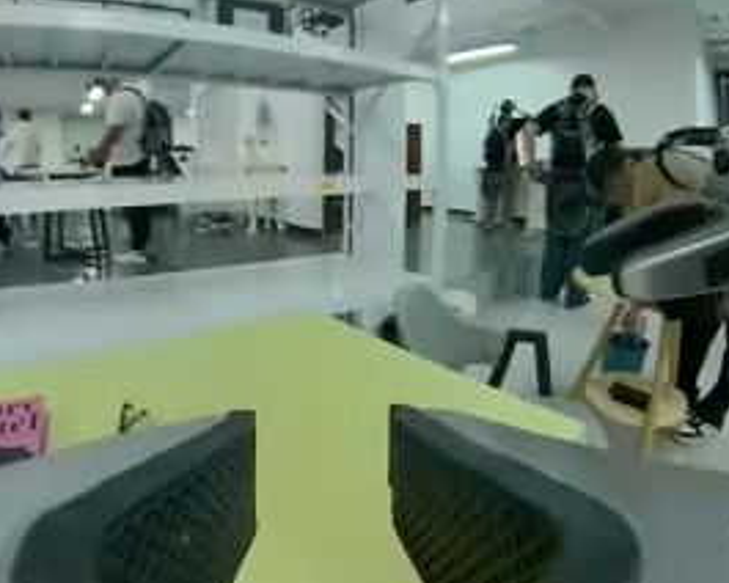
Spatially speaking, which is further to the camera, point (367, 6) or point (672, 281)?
point (367, 6)

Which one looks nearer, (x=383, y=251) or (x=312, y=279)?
(x=312, y=279)

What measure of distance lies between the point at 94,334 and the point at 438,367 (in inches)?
34.60

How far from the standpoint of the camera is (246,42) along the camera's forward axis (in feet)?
3.029

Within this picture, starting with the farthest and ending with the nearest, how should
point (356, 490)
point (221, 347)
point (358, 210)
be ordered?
point (358, 210) > point (221, 347) > point (356, 490)

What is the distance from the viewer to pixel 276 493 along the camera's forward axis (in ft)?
1.317

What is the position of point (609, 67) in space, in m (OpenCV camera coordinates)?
(2.807, -2.356, 3.913)

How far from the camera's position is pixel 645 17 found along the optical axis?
3461 millimetres

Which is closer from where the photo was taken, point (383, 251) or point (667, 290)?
point (667, 290)

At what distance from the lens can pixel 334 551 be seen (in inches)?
13.54

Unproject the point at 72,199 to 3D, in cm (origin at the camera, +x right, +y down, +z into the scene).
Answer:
(-63.9, -18.2, 76.8)

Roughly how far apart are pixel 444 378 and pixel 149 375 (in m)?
0.441

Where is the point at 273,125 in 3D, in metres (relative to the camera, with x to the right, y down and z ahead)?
(-0.934, -1.724, 4.019)

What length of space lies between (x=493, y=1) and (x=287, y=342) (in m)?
4.114

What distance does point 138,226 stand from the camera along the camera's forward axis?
271.7 centimetres

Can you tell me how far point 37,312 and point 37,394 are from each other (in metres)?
0.756

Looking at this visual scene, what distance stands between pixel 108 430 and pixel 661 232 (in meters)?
0.576

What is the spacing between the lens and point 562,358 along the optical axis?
7.589ft

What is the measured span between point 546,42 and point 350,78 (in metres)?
4.185

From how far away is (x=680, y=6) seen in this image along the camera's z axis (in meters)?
3.180

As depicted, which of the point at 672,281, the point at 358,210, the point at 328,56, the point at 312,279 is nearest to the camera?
the point at 672,281

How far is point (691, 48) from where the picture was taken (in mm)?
3282

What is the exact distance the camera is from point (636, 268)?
20.4 cm
